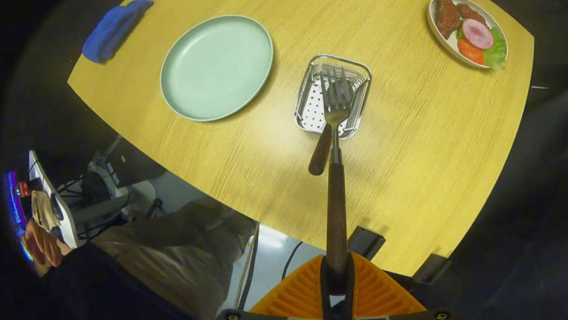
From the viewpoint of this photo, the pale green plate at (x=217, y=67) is 37.0 centimetres away.
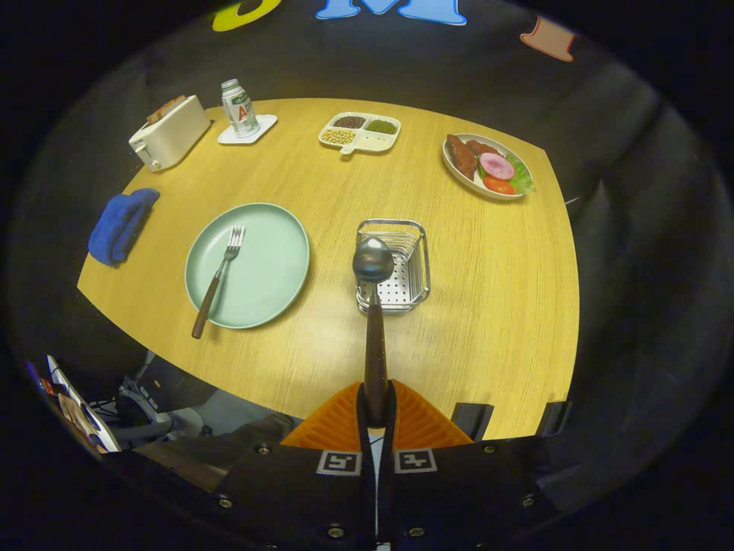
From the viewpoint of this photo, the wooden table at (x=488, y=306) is 34.3 centimetres away.
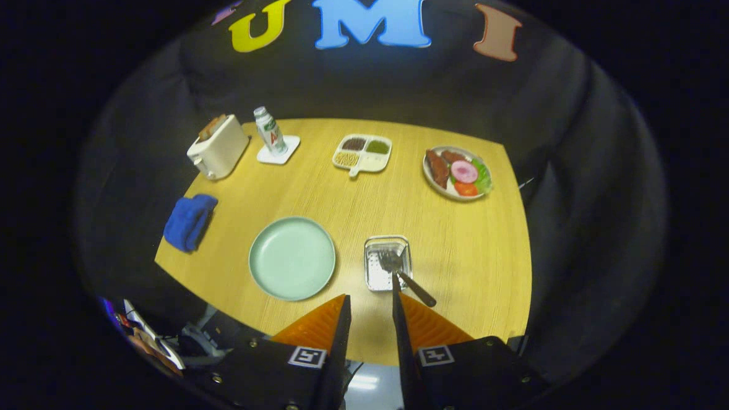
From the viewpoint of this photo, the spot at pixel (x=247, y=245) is 45.8 centimetres away.
